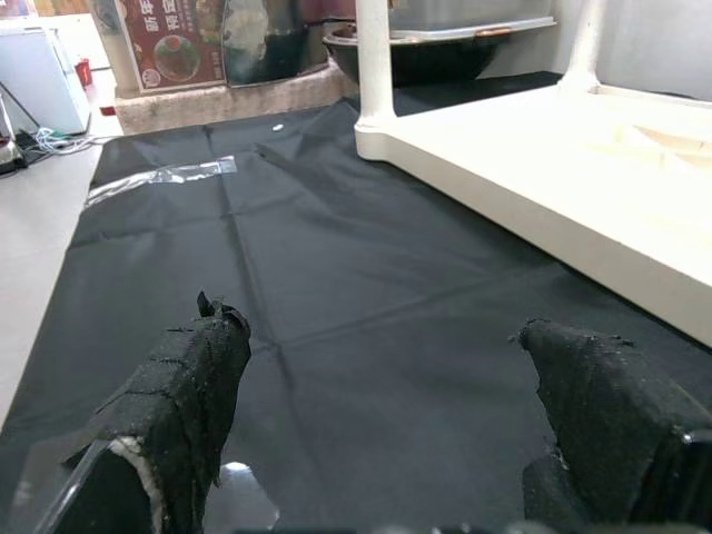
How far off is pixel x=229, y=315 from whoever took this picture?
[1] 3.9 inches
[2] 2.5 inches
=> [1] 3.9 inches
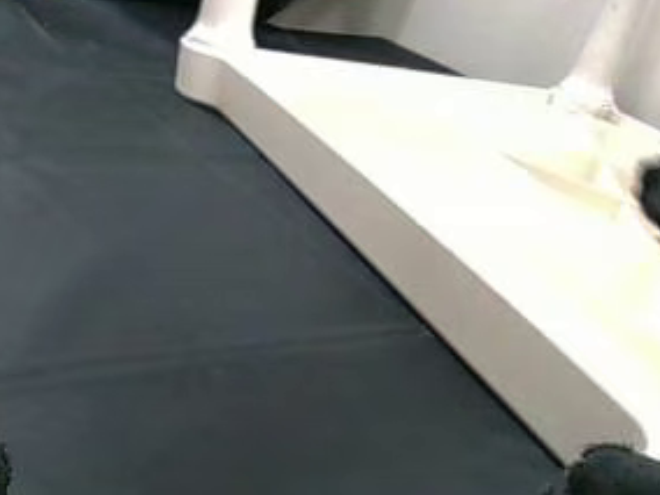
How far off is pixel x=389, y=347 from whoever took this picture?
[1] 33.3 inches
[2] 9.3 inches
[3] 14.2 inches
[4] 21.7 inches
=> [3] 14.2 inches
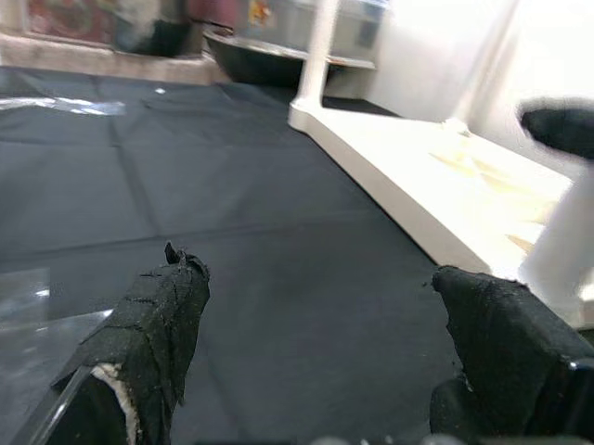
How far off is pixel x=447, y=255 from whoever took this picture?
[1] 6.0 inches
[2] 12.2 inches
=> [2] 12.2 inches
